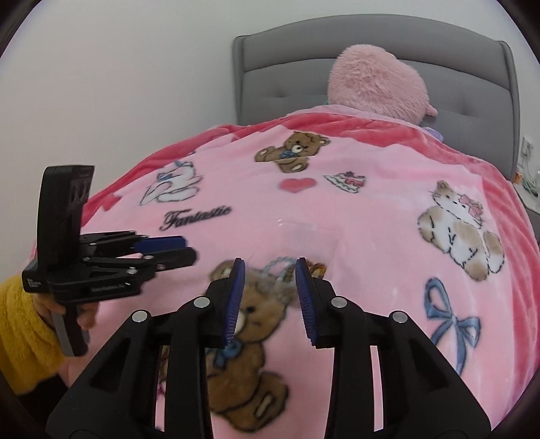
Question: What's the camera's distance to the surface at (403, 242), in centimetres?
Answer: Approximately 27.3 cm.

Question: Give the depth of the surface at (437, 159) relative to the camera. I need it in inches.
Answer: It's 17.0 in away.

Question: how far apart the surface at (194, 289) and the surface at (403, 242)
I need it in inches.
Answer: ~12.9 in

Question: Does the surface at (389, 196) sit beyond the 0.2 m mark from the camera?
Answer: Yes

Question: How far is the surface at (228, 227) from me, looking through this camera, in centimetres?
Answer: I'd say 38.6 cm.

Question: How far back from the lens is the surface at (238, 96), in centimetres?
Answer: Roughly 113.1 cm from the viewpoint.

